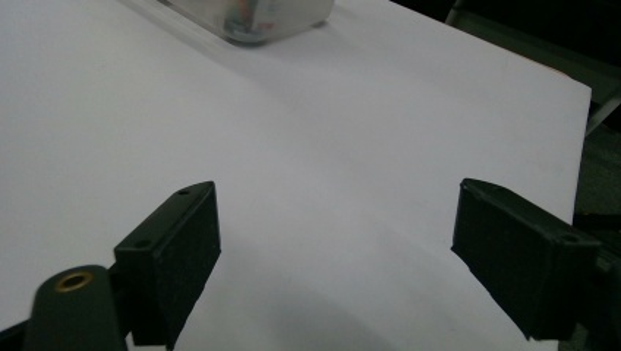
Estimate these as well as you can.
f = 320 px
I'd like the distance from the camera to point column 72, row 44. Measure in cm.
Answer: 22.1 cm.
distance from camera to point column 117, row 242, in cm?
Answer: 12.8 cm.
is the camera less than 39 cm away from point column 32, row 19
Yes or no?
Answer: Yes.
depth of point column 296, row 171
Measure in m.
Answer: 0.174 m.
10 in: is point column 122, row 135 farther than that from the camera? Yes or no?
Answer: No.
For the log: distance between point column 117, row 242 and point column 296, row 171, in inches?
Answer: 3.5 in.
